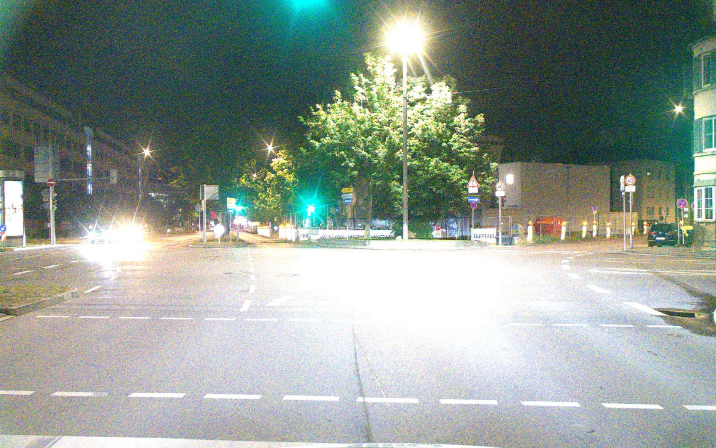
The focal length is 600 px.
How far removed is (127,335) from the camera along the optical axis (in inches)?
329

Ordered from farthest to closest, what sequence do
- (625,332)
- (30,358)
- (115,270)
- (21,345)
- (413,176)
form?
(413,176) > (115,270) > (625,332) > (21,345) > (30,358)

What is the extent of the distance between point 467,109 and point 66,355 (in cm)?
4342

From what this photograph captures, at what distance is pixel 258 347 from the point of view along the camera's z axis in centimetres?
760

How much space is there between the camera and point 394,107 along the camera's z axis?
1640 inches

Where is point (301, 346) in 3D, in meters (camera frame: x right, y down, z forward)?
(-0.79, 1.54, 7.71)

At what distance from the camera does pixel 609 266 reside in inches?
763

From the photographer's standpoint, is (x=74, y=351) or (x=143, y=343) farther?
(x=143, y=343)

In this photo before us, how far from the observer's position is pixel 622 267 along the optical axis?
755 inches

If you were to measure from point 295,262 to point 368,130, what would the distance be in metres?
17.3

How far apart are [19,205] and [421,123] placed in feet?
88.8

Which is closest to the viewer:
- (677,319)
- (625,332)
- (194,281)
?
(625,332)

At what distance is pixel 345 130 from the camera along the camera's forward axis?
39.8 metres

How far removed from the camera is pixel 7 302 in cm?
1073

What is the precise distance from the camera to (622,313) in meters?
10.3

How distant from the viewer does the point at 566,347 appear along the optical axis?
25.0ft

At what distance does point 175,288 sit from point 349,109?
2888 cm

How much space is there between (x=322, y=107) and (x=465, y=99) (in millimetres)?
11727

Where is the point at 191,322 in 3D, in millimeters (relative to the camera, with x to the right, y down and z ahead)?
(-2718, 1532, 9482)

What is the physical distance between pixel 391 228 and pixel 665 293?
40.2 m

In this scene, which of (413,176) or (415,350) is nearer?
(415,350)

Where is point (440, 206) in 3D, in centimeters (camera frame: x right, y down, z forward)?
(588, -100, 4607)

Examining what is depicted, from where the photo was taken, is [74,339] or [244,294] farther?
[244,294]
